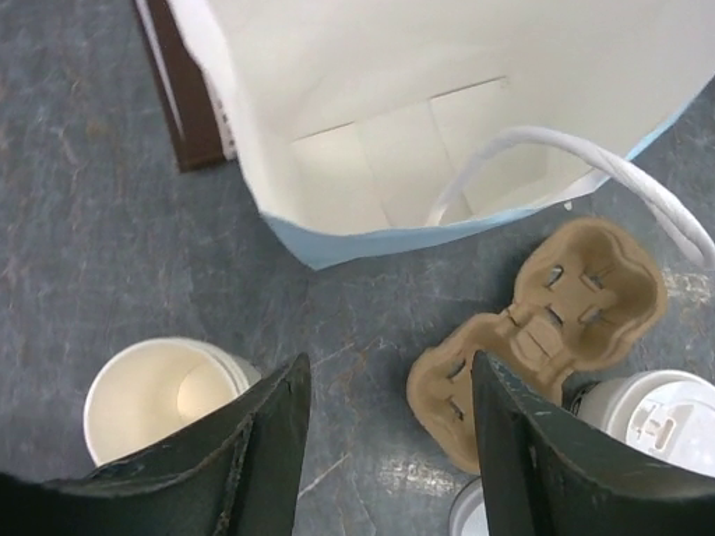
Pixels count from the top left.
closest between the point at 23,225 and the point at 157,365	point at 157,365
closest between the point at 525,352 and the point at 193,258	point at 525,352
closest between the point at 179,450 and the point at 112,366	point at 179,450
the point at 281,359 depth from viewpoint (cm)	45.6
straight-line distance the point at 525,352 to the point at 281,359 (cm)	19.7
